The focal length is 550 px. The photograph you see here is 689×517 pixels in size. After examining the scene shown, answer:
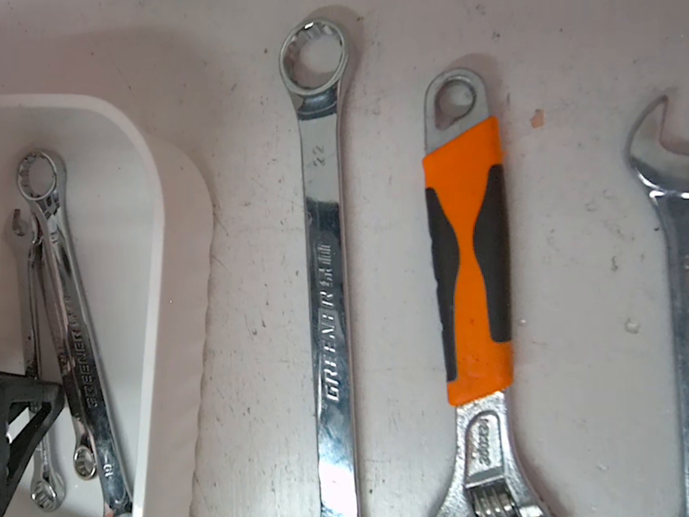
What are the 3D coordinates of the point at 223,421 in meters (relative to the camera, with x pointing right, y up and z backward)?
(-0.063, -0.077, -0.276)

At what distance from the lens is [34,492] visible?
0.312 metres

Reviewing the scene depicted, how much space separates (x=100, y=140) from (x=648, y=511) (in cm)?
29.1

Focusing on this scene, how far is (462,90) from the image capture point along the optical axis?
0.779 ft

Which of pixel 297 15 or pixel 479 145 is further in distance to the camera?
pixel 297 15

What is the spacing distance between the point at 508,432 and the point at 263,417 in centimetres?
10.8

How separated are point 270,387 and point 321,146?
0.361ft

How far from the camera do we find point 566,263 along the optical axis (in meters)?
0.233

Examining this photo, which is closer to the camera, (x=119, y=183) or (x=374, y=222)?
(x=374, y=222)

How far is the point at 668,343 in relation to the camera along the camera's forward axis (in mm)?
225

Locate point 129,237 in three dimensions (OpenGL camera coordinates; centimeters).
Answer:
(-11.9, 1.1, -28.8)

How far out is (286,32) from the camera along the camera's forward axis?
0.855ft

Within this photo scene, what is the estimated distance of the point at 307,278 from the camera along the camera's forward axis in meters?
0.262

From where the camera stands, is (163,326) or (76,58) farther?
(76,58)

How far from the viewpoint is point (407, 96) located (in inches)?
9.72

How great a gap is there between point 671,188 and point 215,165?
18.5 centimetres

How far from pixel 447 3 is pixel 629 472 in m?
0.181

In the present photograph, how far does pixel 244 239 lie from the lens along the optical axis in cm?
27.0

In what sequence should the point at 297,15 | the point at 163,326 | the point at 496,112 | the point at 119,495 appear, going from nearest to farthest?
1. the point at 163,326
2. the point at 496,112
3. the point at 297,15
4. the point at 119,495

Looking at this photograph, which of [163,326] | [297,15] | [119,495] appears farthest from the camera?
[119,495]

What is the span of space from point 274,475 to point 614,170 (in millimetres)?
188

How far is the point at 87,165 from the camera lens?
11.59 inches

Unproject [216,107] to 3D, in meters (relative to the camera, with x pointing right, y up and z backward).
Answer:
(-0.066, 0.071, -0.272)
